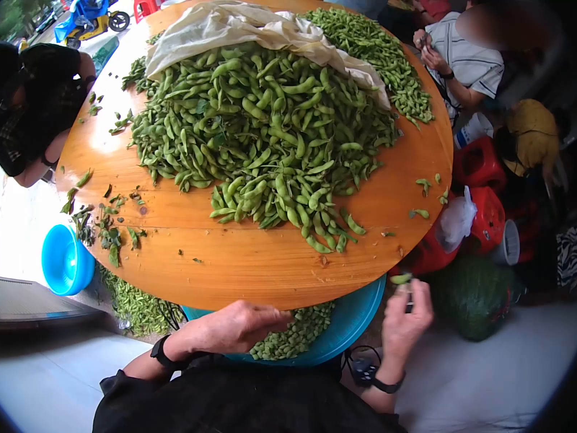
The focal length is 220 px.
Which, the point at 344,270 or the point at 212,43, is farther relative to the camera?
the point at 344,270

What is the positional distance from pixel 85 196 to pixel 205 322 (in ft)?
1.223

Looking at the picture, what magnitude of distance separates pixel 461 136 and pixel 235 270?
2079 millimetres

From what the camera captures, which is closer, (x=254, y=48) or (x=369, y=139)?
(x=254, y=48)

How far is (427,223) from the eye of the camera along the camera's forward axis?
40.1 cm

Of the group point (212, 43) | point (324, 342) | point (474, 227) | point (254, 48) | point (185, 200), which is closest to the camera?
point (212, 43)

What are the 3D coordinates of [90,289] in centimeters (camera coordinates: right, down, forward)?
(-111.6, 44.5, 82.7)

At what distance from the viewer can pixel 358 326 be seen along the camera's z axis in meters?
0.373

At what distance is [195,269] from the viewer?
1.070 ft

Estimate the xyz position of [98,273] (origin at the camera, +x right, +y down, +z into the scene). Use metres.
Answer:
(-1.051, 0.343, 0.869)

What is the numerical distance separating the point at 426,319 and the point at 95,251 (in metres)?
0.567

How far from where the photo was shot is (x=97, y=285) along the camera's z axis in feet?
2.771

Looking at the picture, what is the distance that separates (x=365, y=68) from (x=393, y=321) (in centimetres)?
51.9

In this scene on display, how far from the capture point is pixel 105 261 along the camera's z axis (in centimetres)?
29.8

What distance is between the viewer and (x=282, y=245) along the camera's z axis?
0.354 metres

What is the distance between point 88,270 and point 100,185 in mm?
881

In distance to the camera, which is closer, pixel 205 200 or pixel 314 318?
pixel 205 200

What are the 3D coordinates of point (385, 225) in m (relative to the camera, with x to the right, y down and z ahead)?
(0.181, 0.018, 0.386)

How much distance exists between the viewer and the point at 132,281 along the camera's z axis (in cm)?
30.2

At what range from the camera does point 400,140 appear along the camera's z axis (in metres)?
0.441

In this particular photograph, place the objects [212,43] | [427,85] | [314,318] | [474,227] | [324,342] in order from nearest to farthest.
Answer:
[212,43] → [324,342] → [314,318] → [427,85] → [474,227]

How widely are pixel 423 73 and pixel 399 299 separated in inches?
29.20

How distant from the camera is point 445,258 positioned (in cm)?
70.9
